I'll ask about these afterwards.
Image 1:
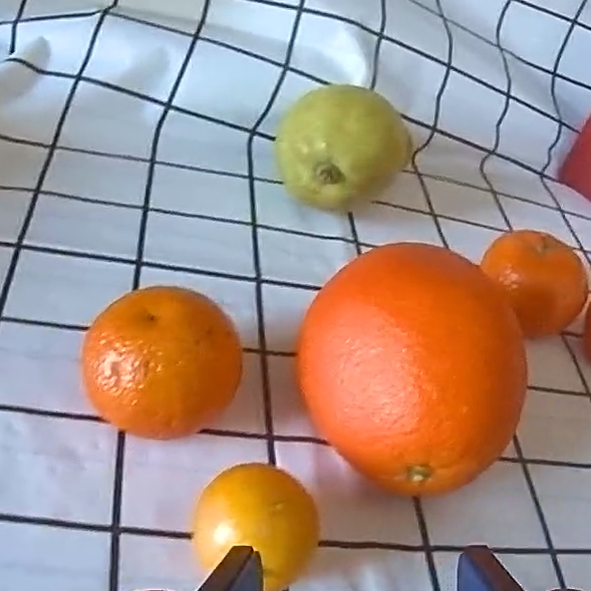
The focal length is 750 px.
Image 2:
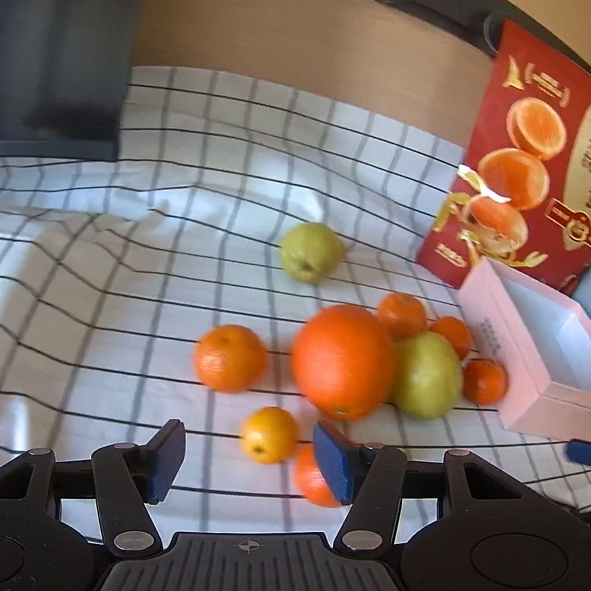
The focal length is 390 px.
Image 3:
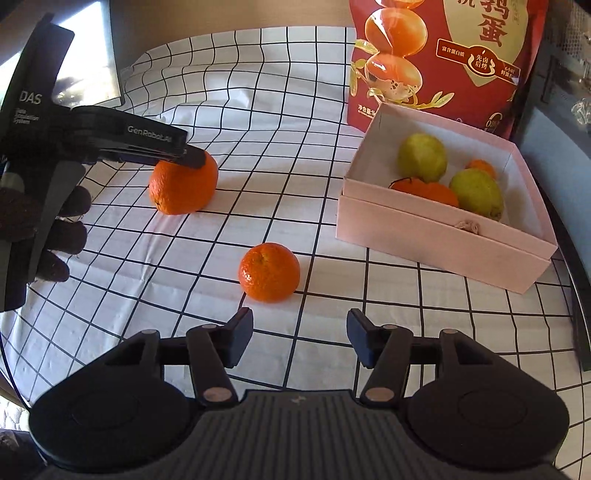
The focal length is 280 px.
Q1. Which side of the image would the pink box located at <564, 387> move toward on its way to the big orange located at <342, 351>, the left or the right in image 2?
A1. left

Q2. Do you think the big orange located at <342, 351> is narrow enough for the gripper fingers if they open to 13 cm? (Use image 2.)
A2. yes

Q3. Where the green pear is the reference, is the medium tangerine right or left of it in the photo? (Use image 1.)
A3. left

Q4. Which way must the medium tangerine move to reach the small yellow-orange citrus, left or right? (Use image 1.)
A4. right

